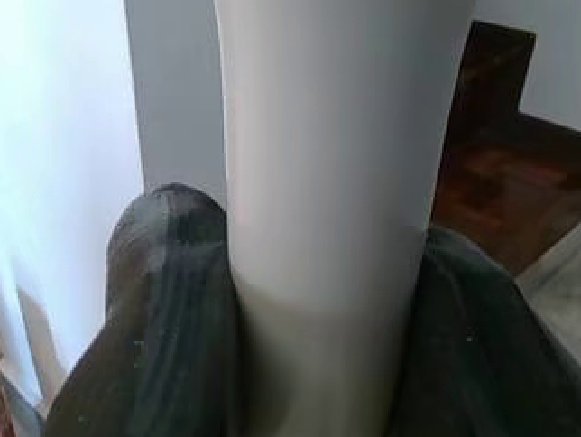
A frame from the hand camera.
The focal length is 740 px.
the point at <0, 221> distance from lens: 87.3 cm.
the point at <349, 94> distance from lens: 6.3 cm.
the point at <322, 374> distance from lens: 7.9 cm.
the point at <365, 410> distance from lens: 8.5 cm.
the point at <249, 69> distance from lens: 6.5 cm.
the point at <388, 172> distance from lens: 6.8 cm.
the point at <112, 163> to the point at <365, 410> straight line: 54.5 cm.
